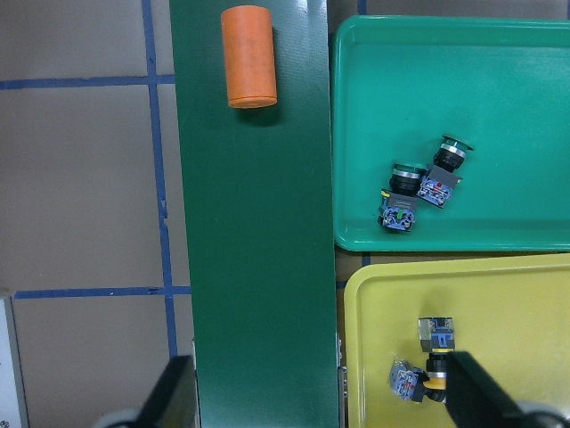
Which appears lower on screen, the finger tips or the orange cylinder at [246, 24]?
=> The finger tips
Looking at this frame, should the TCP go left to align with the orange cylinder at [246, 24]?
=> Yes
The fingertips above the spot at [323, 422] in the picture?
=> Yes
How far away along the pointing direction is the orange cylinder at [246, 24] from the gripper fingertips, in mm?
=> 223 millimeters
